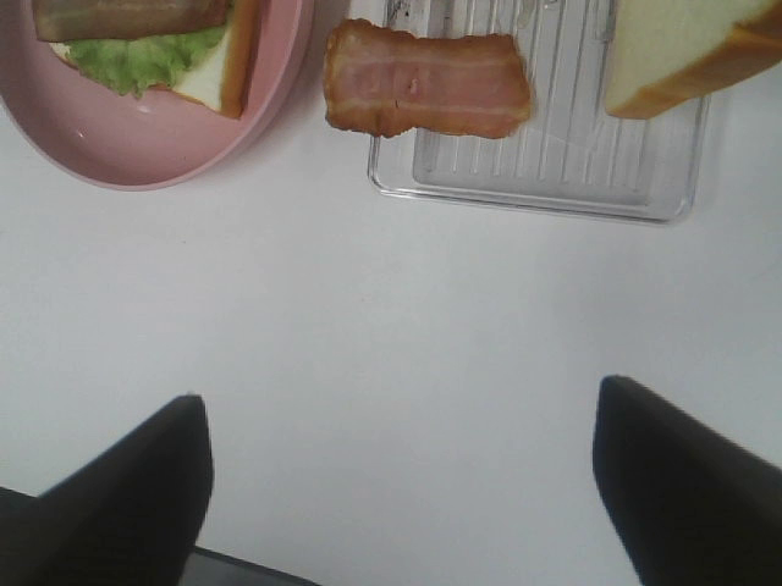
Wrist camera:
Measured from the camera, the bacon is 0.281 m away.
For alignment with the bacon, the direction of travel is right.
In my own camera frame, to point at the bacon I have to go up.
